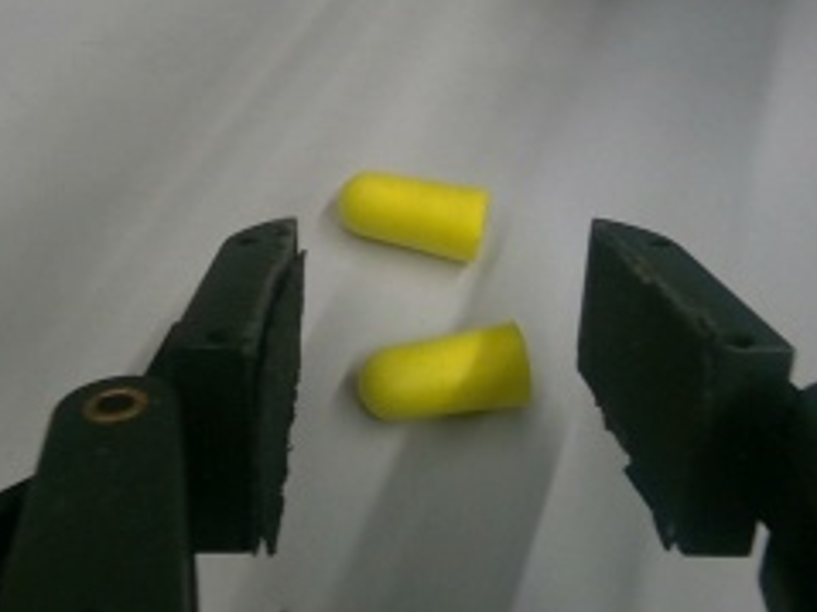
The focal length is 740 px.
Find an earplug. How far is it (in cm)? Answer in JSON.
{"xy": [456, 374], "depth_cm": 10.6}
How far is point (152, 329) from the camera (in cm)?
11.5
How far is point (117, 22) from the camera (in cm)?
14.9
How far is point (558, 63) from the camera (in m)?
0.156
